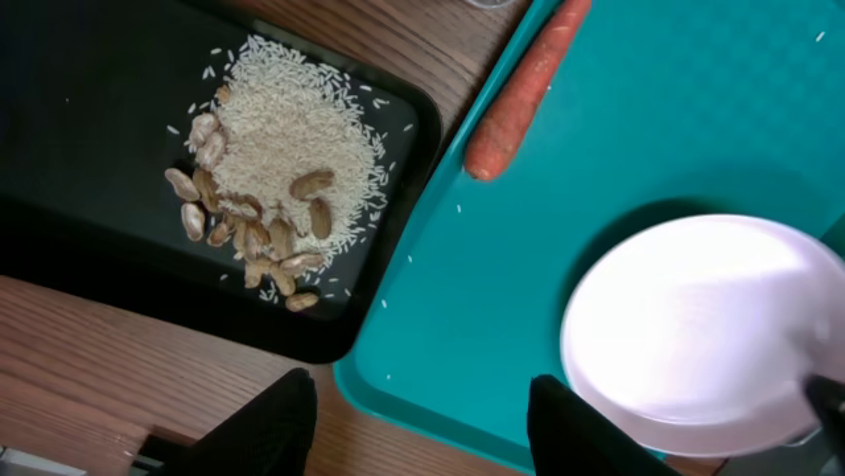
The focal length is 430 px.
[request] Gripper's leading side when heading for the orange carrot, camera view: right or left?
[reply] right
[request] If the gripper moved sideways into the orange carrot, which side of the gripper, right or left, would lead into the contact, as the camera sees it?
[reply] right
